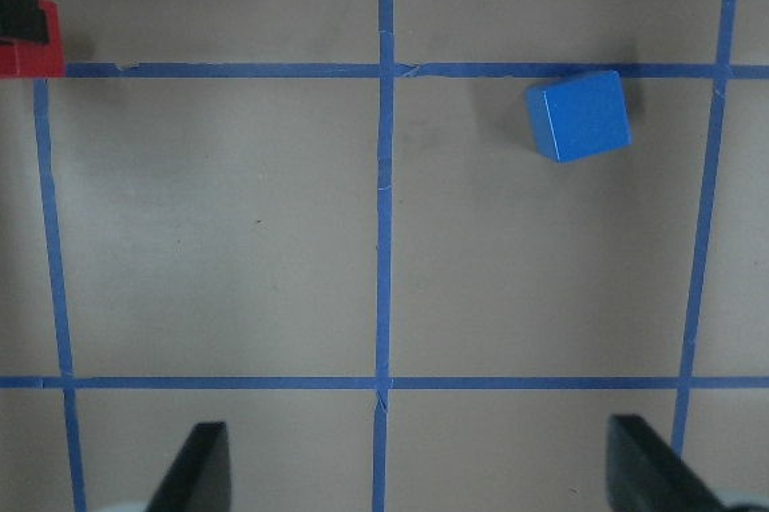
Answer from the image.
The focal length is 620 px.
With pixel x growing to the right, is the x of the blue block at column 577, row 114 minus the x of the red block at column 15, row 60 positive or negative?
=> positive
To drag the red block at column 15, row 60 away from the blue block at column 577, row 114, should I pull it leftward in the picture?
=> yes
